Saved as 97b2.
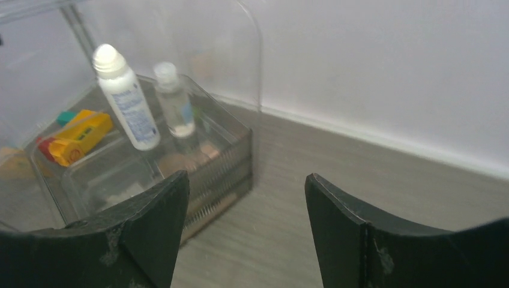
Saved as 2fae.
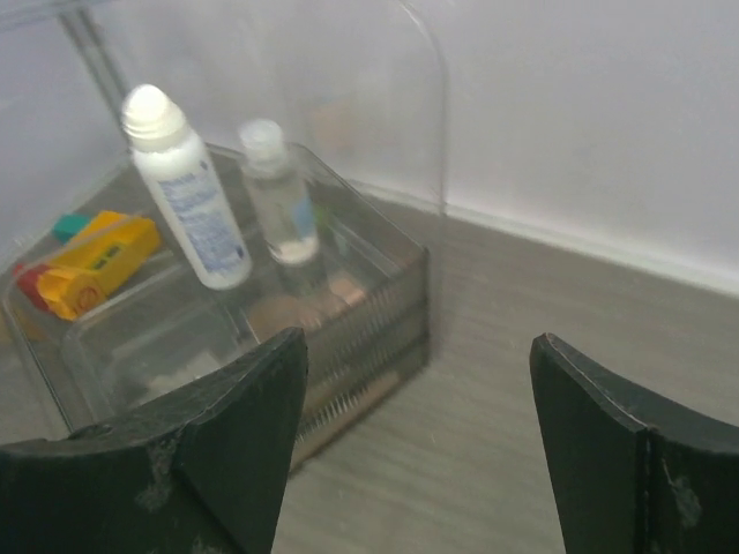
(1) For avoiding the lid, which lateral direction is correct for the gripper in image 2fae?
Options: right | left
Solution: right
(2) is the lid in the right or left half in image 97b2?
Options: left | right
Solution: left
